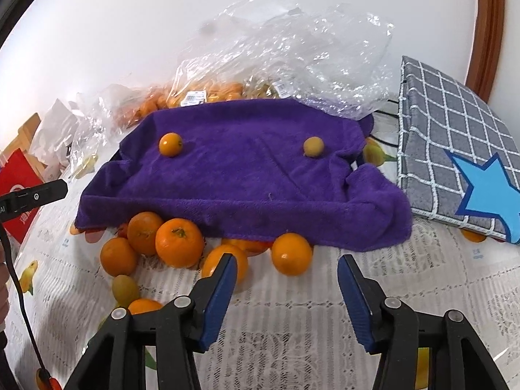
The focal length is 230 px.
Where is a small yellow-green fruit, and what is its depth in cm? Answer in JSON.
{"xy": [125, 289], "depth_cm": 14.3}
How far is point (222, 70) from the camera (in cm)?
37.2
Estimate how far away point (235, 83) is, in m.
0.38
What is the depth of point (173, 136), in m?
0.27
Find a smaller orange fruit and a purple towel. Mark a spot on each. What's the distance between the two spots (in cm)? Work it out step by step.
Smaller orange fruit: pixel (292, 253), depth ≈ 16.1 cm
Purple towel: pixel (243, 179), depth ≈ 24.3 cm
Offset across the image ≈ 8.1 cm
Depth offset = 24.3 − 16.1 = 8.2 cm
Total distance = √(offset across the image² + depth offset²) = √(8.1² + 8.2²) = 11.5 cm
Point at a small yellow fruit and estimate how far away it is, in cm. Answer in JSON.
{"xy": [314, 146], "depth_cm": 25.0}
